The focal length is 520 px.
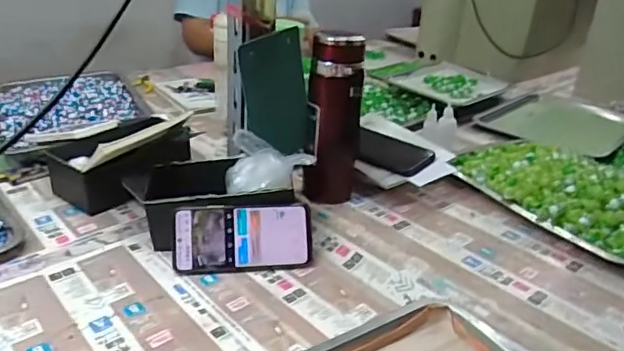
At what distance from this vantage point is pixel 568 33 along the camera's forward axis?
4.074 ft

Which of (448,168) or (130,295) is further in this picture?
(448,168)

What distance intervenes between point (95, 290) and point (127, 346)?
101 millimetres

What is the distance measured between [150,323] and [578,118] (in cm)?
95.6

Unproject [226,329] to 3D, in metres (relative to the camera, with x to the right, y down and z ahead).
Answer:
(-0.088, 0.158, 0.533)

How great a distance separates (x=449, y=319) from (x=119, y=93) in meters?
0.746

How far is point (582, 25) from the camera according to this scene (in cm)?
120.3

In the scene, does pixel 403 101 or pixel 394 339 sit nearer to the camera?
pixel 394 339

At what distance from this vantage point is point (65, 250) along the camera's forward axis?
641mm

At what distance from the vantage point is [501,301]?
21.98 inches

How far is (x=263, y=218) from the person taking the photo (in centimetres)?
62.7

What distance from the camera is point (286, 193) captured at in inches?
25.14

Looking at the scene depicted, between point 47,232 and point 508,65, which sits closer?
point 47,232

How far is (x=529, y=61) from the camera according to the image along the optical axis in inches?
51.13

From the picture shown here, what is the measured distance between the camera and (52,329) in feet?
1.715

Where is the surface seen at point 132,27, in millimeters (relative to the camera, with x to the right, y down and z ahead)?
(-747, -616, 2177)

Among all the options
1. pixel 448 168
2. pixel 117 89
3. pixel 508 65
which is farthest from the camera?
pixel 508 65

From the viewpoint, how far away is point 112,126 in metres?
0.791

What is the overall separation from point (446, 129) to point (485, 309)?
41.7 centimetres

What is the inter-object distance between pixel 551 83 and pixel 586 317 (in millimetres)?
878

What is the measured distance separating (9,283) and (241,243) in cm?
25.9

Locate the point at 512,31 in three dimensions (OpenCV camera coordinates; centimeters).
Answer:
(49.1, -35.4, 127.9)

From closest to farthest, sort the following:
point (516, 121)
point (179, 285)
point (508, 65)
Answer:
point (179, 285), point (516, 121), point (508, 65)
